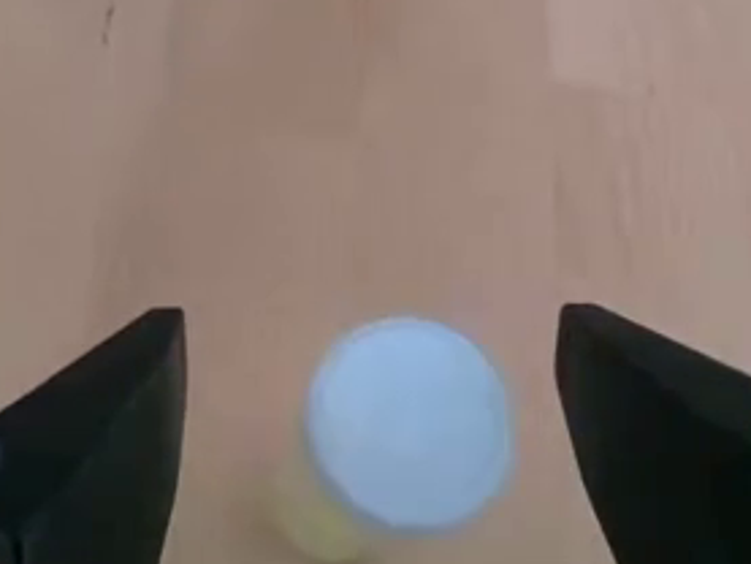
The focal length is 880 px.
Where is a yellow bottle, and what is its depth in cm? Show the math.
Position in the image: (397, 435)
Edge pixels: (352, 332), (414, 534)
Apparent span = √((414 − 352)² + (534 − 332)²) = 211 px
Real span ≈ 2.5 cm
Depth = focal length × real span / apparent span = 880 × 2.5 / 211 = 10.4 cm
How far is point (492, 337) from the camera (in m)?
0.181
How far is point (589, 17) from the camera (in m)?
0.227
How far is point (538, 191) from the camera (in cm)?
19.9
